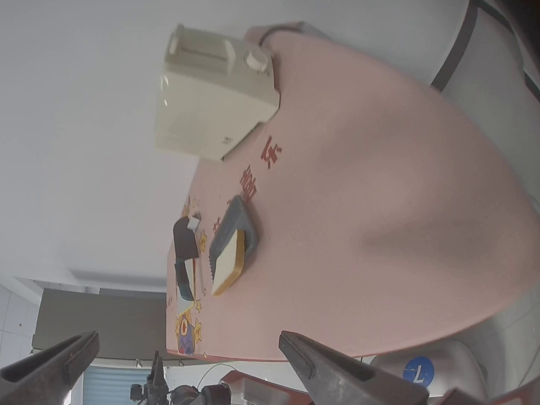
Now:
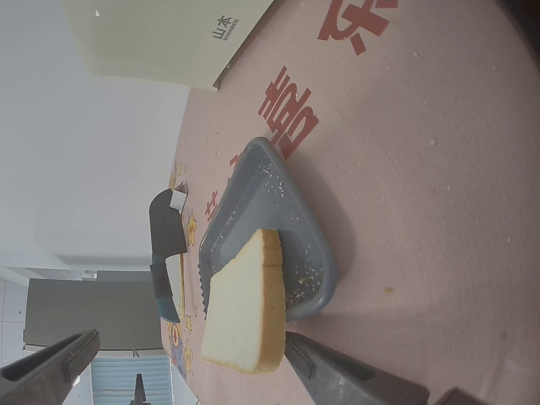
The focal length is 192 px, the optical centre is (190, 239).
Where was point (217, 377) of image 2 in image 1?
[219, 316]
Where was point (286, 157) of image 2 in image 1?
[246, 202]
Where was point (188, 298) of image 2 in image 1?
[198, 287]
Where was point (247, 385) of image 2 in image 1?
[235, 301]
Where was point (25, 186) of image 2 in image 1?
[63, 203]
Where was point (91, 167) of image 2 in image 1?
[123, 195]
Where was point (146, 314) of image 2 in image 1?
[144, 325]
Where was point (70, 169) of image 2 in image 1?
[106, 195]
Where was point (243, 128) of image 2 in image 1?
[233, 187]
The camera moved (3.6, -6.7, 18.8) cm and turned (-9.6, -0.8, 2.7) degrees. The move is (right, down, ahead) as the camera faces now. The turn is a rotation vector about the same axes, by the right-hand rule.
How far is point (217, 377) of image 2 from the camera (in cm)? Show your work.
Same point in image 1: (219, 316)
Lens distortion: too large to triangulate
Depth by eye: about 18.1 cm
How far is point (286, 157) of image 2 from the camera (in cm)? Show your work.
Same point in image 1: (246, 202)
Lens distortion: too large to triangulate
Depth by eye: about 10.0 cm
